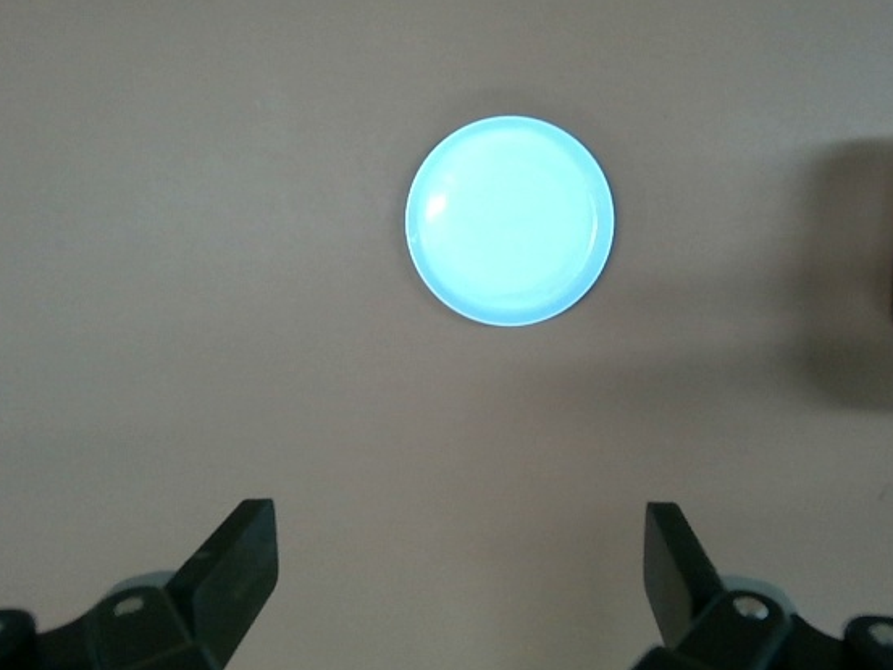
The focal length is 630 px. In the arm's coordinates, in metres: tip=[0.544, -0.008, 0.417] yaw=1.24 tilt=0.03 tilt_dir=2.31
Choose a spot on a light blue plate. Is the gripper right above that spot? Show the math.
Light blue plate: at (511, 201)
Spot straight below the gripper: (483, 338)
Offset right in the picture ≈ 0.027 m
Offset up in the picture ≈ 0.125 m
Picture right, in the arm's axes = (cos(yaw), sin(yaw)) = (cos(1.24), sin(1.24)) = (0.325, 0.946)
Picture up, in the arm's axes = (-sin(yaw), cos(yaw)) = (-0.946, 0.325)
Move = offset right * picture right + offset up * picture up = 0.027 * (0.325, 0.946) + 0.125 * (-0.946, 0.325) = (-0.109, 0.066) m
Target = tip + move = (0.544, -0.008) + (-0.109, 0.066) = (0.435, 0.058) m
Distance to move = sqrt((-0.109)^2 + 0.066^2) = 0.127 m
Lined up (within 0.02 m)? 0.127 >= 0.02, so no
